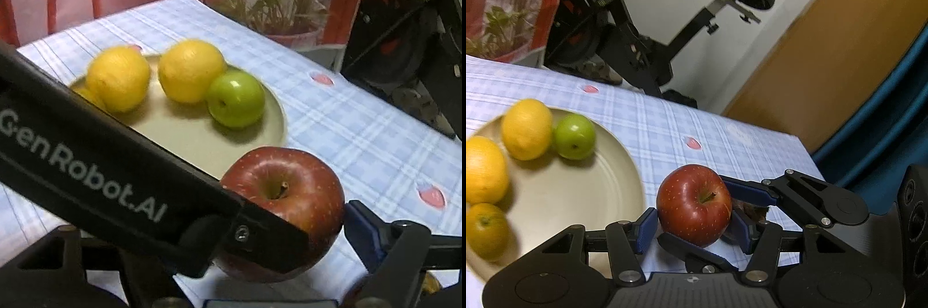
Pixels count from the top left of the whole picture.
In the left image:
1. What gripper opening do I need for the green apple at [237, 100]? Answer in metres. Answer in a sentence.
The real-world width of the green apple at [237, 100] is close to 0.046 metres.
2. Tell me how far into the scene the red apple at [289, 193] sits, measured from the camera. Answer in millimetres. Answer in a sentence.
The camera sees the red apple at [289, 193] at a depth of 131 millimetres.
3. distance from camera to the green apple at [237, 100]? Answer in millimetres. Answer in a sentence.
The green apple at [237, 100] appears at a camera distance of 259 millimetres.
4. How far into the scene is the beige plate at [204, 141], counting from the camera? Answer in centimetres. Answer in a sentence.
The beige plate at [204, 141] is at a depth of 26.1 centimetres.
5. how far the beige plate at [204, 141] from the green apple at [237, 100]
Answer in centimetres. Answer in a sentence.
The distance from the beige plate at [204, 141] to the green apple at [237, 100] is 4.0 centimetres.
